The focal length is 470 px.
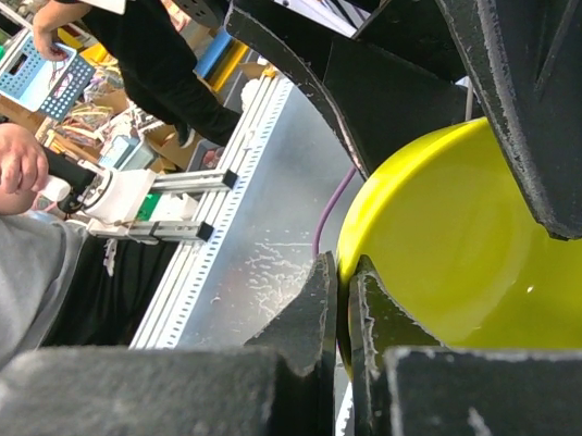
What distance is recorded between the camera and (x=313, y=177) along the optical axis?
0.743 metres

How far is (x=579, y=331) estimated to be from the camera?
0.546 feet

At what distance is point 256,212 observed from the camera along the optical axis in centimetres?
79.9

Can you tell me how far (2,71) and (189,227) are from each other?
3032 mm

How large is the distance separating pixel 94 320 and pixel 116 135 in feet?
6.568

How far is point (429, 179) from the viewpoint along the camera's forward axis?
159mm

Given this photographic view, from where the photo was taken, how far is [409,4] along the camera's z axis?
16.3cm

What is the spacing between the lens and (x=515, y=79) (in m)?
0.105

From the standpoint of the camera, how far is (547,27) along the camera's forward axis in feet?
0.360

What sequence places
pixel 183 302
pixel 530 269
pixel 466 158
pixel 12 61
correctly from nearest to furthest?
1. pixel 466 158
2. pixel 530 269
3. pixel 183 302
4. pixel 12 61

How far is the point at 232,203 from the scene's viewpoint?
0.849 m

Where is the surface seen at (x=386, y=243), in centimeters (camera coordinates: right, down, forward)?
(3.4, 0.9, 16.4)

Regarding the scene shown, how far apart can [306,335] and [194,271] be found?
0.769 m

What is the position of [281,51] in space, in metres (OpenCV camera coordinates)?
(-0.003, -0.065, 0.183)

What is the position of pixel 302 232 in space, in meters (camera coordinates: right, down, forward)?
(0.020, 0.021, 0.697)

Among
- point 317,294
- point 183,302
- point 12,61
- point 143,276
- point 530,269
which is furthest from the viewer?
point 12,61

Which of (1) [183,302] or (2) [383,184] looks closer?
(2) [383,184]

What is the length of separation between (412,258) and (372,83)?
0.072m

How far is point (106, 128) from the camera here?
2916 millimetres

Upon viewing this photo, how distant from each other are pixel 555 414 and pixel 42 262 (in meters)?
0.958

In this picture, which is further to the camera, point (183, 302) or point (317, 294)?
point (183, 302)

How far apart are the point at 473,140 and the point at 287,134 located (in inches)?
28.22
